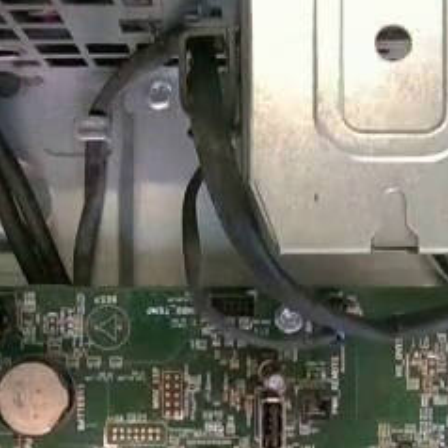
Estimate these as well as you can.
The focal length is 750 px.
[request] Quick one: is the round coin battery under 3.4 centimeters wide? Yes or no?
[reply] yes
[request] Depth check: which is nearer the camera, the round coin battery or the metal bracket?
[reply] the metal bracket
[request] What is the Euclidean distance between the green circuit board @ (439, 403) and the round coin battery @ (32, 396)? In centimeters, please.
[reply] ~11.2 centimeters
